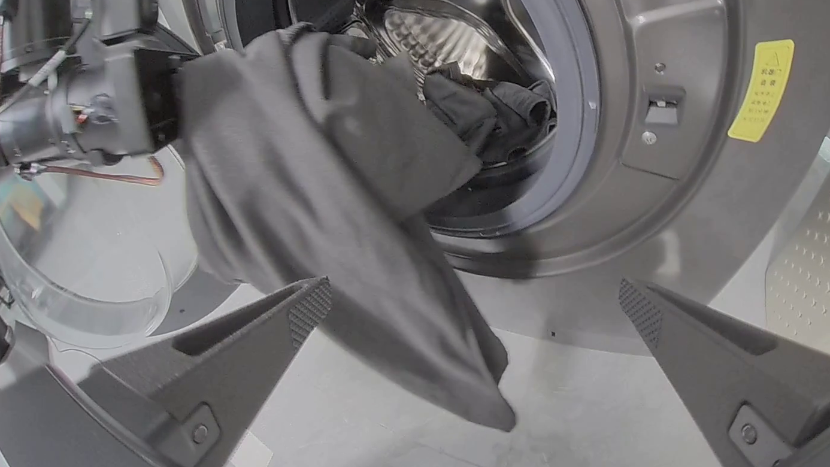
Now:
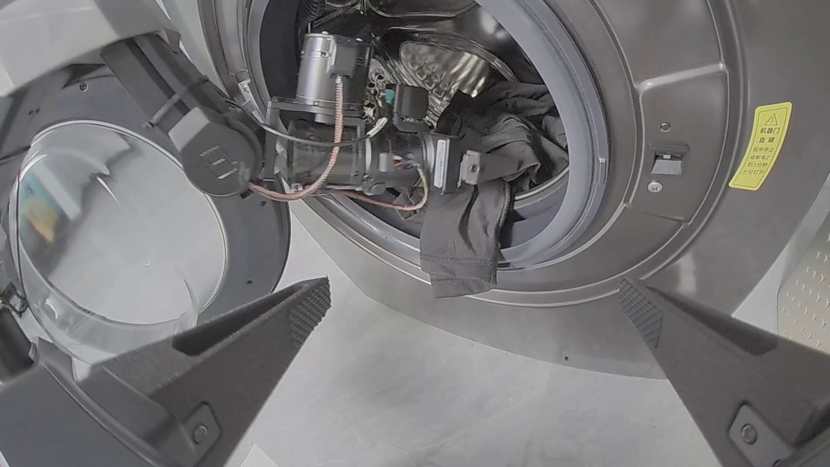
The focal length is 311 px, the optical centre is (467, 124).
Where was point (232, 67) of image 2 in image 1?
[208, 28]
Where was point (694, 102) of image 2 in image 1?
[690, 40]
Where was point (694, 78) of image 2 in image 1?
[691, 13]
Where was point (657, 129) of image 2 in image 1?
[652, 70]
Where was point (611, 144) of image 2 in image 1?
[603, 88]
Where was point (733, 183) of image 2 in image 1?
[732, 132]
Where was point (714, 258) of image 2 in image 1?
[709, 220]
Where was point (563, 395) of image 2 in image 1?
[549, 372]
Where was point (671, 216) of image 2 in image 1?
[665, 172]
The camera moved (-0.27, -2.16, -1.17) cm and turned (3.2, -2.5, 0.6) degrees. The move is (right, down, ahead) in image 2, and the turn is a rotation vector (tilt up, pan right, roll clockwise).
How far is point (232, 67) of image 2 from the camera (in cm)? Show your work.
Same point in image 1: (208, 28)
Lens distortion: too large to triangulate
Depth by eye: about 28.6 cm
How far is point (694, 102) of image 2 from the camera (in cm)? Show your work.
Same point in image 1: (690, 40)
Lens distortion: too large to triangulate
Depth by eye: about 12.7 cm
